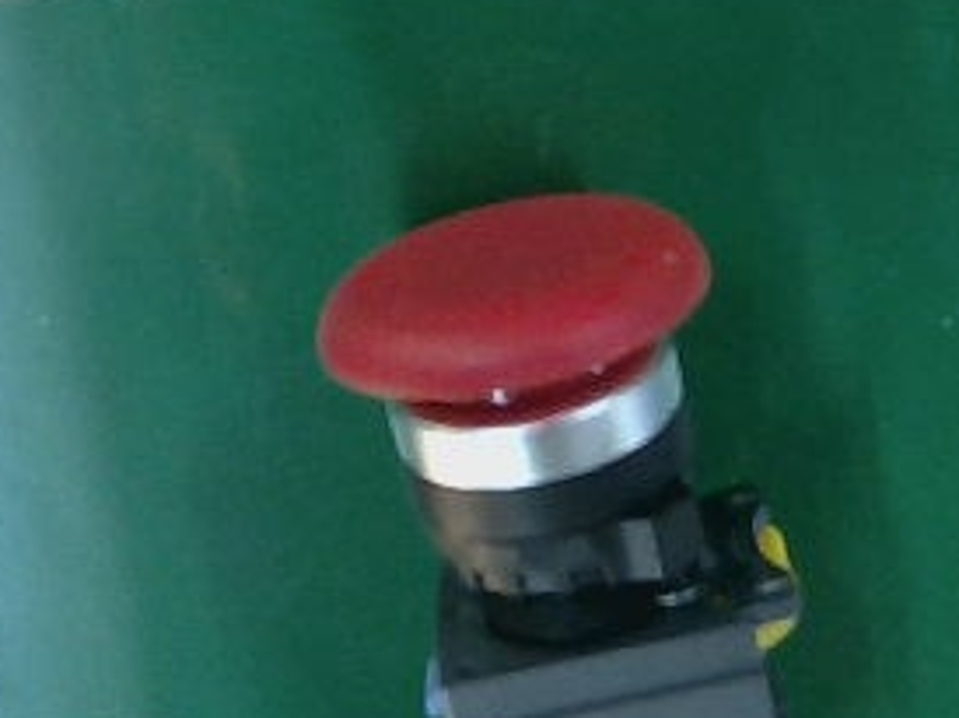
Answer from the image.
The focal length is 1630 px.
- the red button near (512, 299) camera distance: 6.2 inches
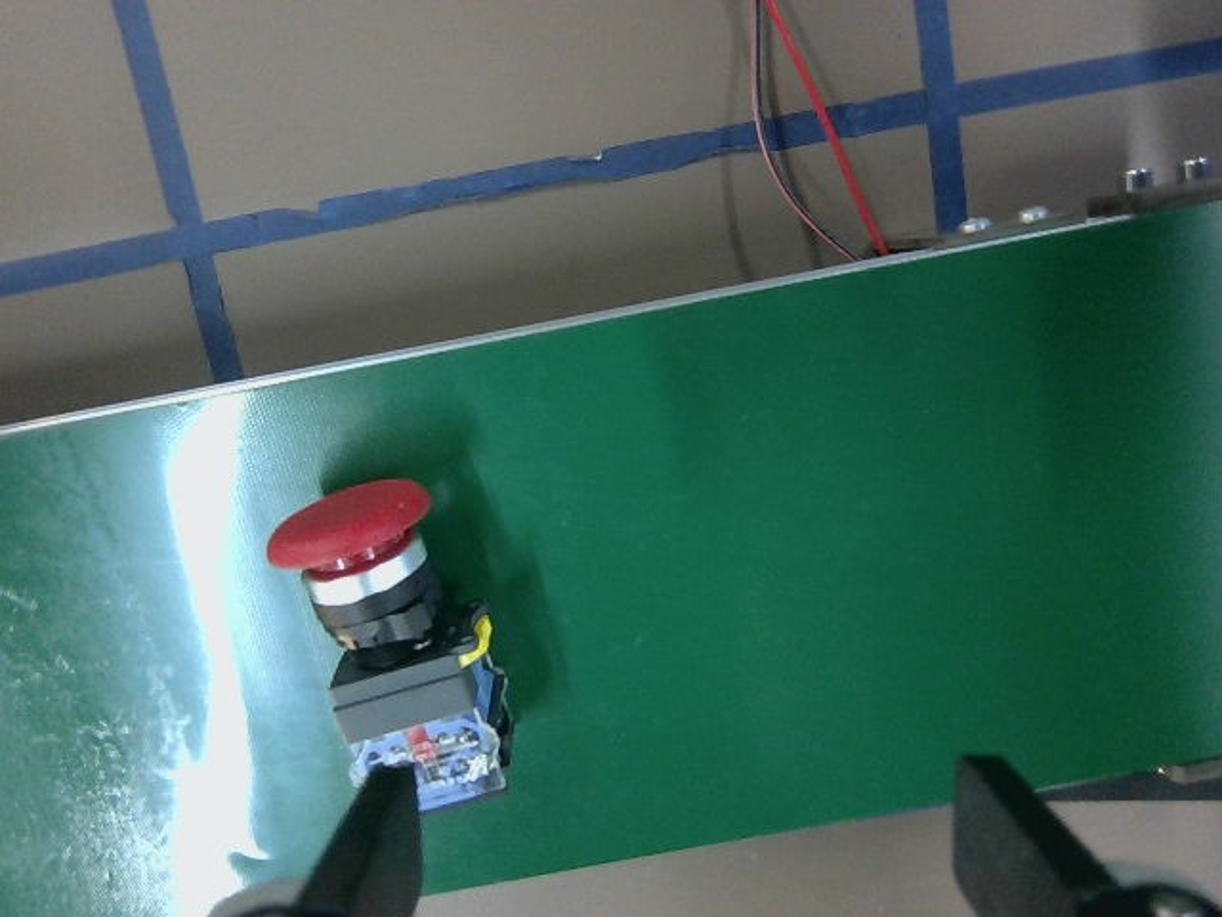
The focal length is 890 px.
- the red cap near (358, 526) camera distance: 7.9 inches
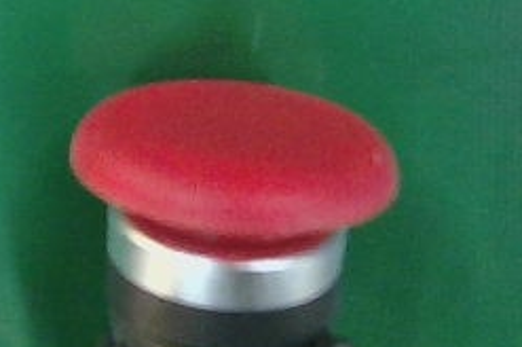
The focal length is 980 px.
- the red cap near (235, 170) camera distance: 4.7 inches
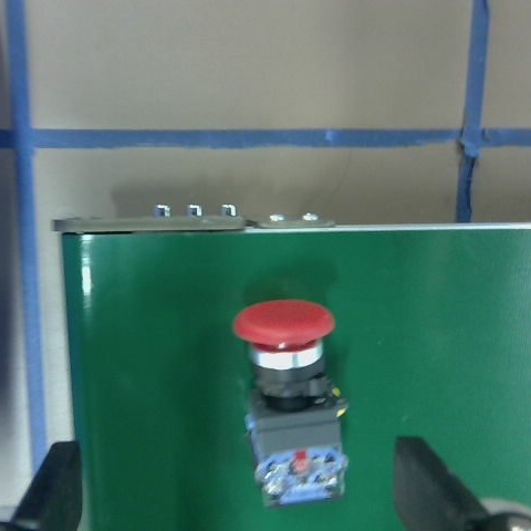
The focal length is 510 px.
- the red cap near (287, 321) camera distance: 8.2 inches
